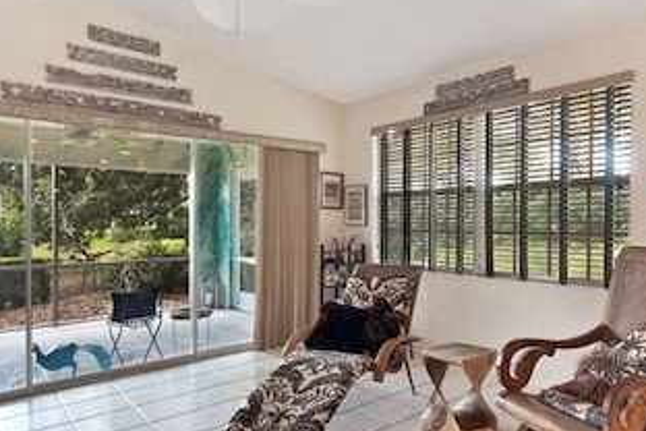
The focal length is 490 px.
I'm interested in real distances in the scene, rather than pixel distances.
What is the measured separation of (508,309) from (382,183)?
6.22ft

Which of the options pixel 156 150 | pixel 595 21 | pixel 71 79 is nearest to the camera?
pixel 595 21

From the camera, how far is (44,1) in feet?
12.6

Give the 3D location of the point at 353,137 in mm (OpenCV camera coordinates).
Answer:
(383, -863, 5378)

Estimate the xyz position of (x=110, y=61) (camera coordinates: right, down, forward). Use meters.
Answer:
(-1.64, -1.23, 4.10)

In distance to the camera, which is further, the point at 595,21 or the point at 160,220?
the point at 160,220

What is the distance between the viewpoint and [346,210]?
215 inches

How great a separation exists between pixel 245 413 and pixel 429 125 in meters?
3.04

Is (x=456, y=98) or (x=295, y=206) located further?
(x=295, y=206)

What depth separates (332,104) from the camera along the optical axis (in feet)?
17.8

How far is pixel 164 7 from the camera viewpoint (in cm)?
389

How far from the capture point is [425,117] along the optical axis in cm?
452

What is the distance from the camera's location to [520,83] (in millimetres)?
3718

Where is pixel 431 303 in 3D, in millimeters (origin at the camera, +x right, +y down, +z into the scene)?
(1071, 835, 4522)

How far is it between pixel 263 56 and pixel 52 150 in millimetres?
1890

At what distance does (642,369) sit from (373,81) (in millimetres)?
3490

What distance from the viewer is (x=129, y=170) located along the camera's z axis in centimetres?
461

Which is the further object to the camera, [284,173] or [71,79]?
[284,173]

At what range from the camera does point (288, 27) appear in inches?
154

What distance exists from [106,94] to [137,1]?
0.77 meters

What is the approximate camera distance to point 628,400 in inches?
72.2

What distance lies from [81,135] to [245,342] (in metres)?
2.41

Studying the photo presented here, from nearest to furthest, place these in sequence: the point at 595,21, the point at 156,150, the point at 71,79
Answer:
the point at 595,21 < the point at 71,79 < the point at 156,150
